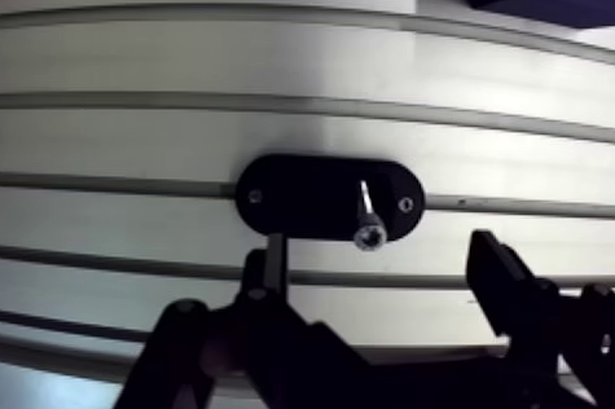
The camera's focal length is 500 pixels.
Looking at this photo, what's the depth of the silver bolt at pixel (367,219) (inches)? About 9.0in
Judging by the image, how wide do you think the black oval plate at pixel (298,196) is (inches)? About 1.8in
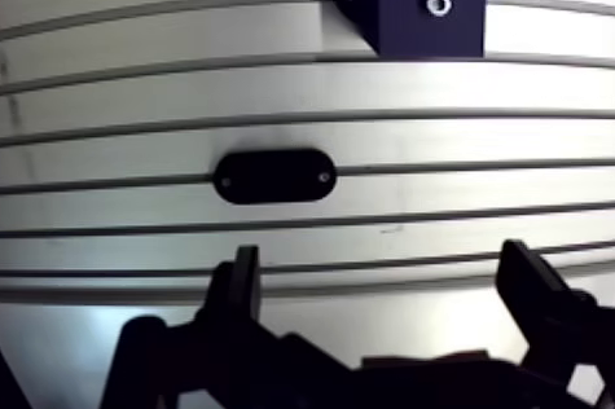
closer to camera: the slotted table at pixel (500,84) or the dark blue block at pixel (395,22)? The dark blue block
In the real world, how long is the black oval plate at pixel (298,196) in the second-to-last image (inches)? About 4.1in
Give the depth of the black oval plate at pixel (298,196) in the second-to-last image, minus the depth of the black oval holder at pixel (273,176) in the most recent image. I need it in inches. -5.9in
